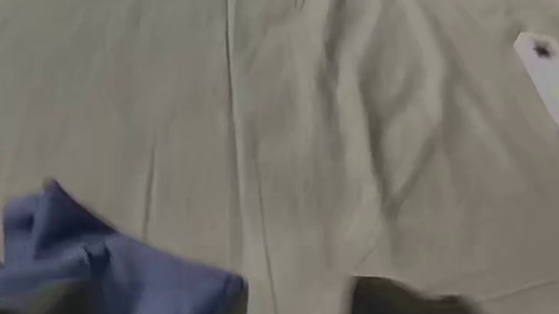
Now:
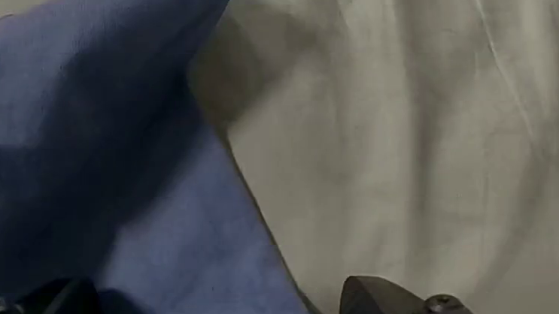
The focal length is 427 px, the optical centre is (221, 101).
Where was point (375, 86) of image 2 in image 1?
[351, 119]
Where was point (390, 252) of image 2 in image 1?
[363, 173]
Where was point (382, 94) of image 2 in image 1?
[354, 122]
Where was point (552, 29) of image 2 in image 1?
[444, 89]
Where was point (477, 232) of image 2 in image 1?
[400, 167]
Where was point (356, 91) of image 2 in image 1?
[343, 121]
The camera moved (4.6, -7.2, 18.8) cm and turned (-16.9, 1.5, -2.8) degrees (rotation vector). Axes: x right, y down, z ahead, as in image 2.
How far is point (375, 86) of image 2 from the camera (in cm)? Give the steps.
Same point in image 1: (351, 119)
Lens distortion: too large to triangulate
Depth ≈ 13.3 cm
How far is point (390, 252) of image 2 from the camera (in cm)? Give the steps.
Same point in image 1: (363, 173)
Lens distortion: too large to triangulate
Depth ≈ 10.6 cm
